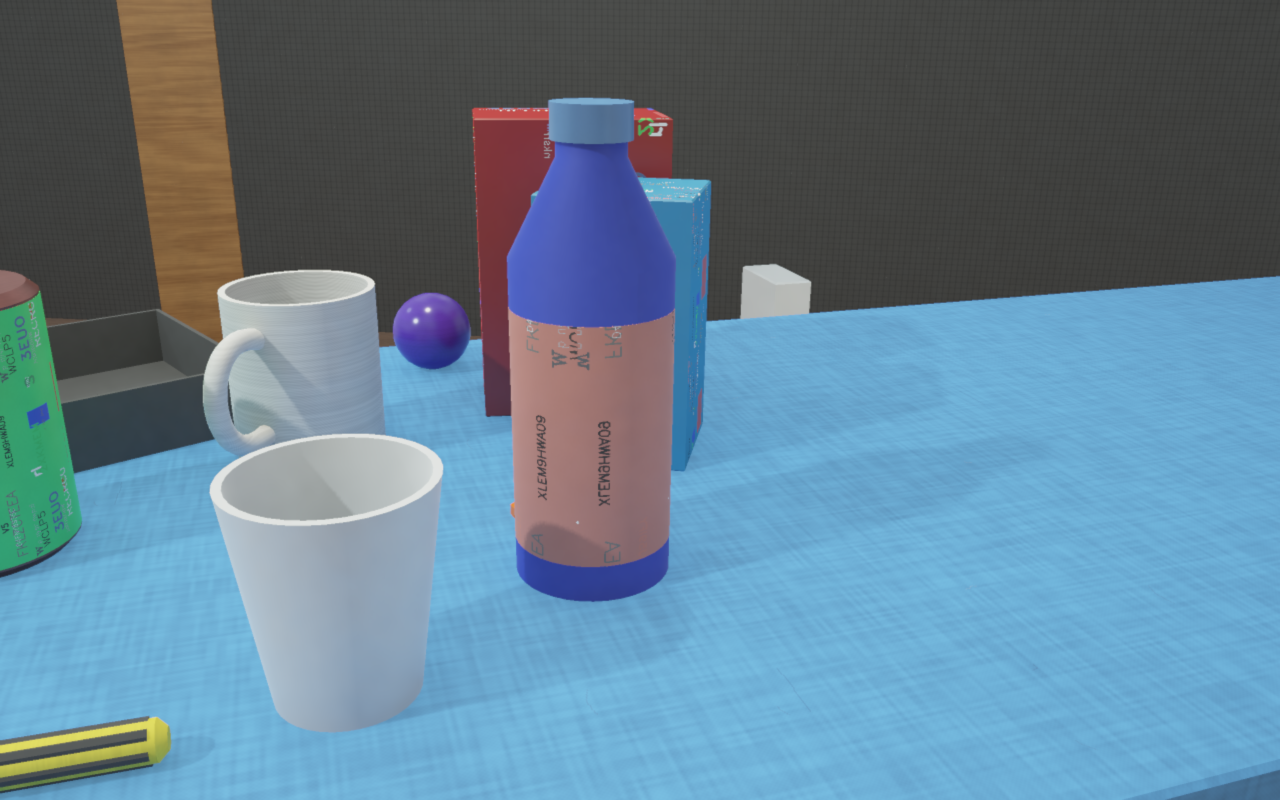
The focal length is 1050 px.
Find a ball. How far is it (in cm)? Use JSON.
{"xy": [431, 331], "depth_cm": 63.7}
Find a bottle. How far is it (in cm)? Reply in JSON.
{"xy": [591, 366], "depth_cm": 37.0}
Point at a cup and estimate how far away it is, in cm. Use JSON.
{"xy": [335, 574], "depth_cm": 30.0}
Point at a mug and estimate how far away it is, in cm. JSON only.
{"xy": [295, 360], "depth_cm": 48.8}
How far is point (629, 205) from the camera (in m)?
0.37
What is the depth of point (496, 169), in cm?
54.1
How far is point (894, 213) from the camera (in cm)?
374.8
